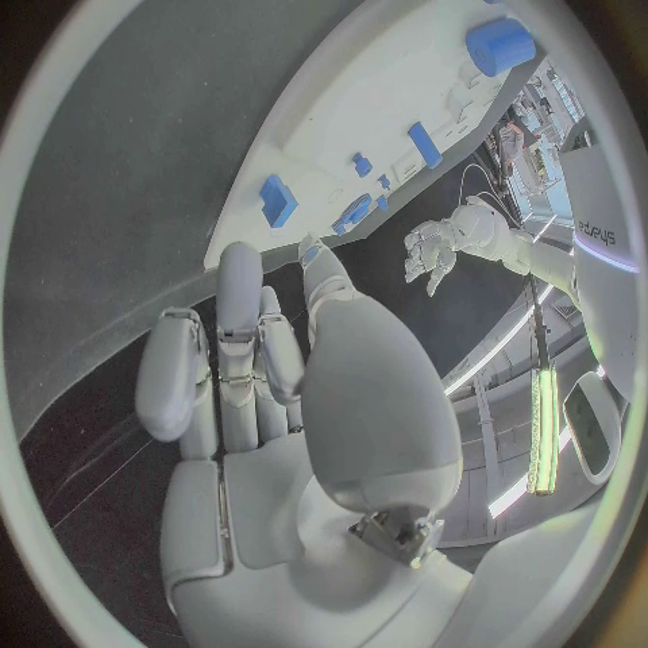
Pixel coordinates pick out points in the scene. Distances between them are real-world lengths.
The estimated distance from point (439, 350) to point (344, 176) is 1.52 meters.
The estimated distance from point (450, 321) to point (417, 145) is 1.46 meters.
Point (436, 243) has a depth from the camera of 0.32 meters.
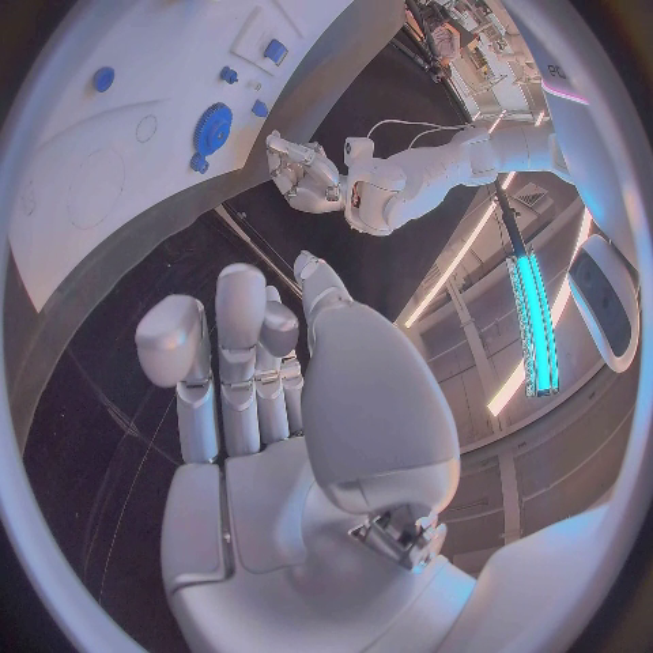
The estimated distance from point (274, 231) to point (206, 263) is 0.46 meters.
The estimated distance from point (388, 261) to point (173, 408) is 1.46 meters.
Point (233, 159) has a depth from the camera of 0.27 meters.
